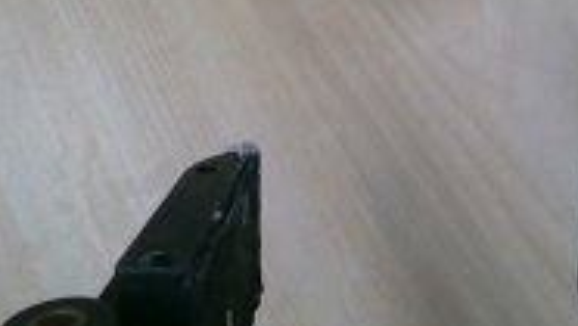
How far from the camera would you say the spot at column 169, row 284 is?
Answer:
roughly 70 mm
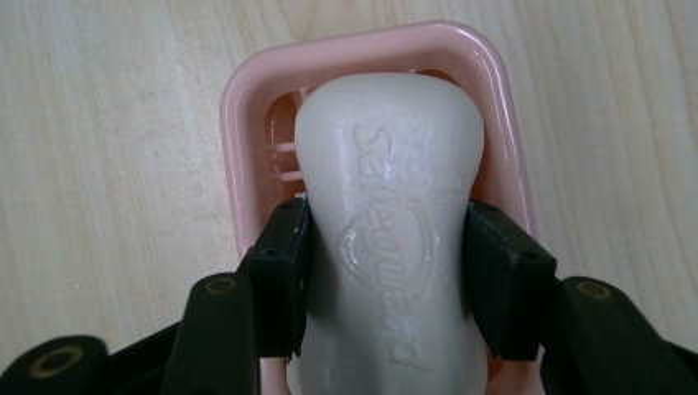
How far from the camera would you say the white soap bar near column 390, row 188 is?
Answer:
roughly 70 mm
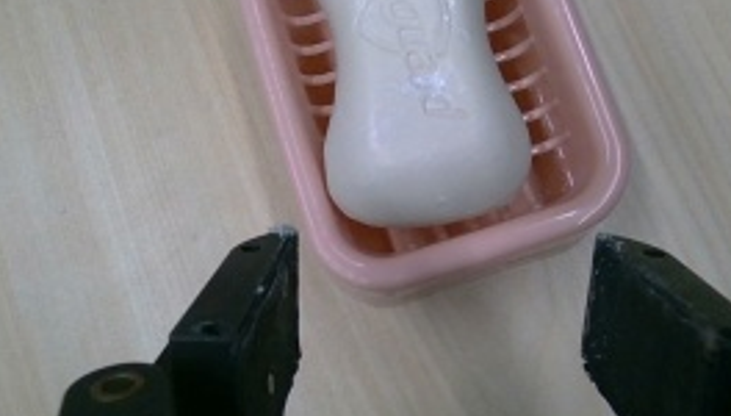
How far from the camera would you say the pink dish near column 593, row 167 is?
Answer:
roughly 152 mm
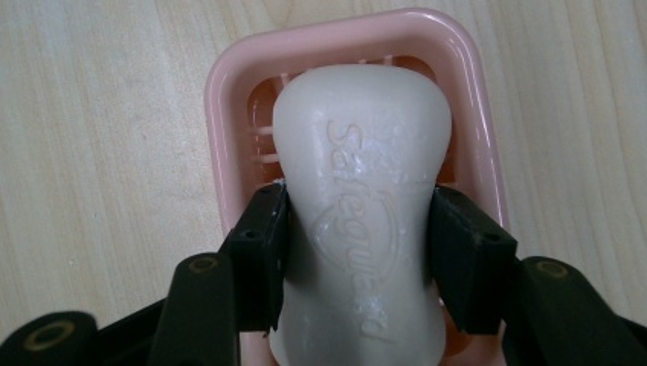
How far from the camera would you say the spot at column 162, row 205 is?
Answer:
roughly 134 mm
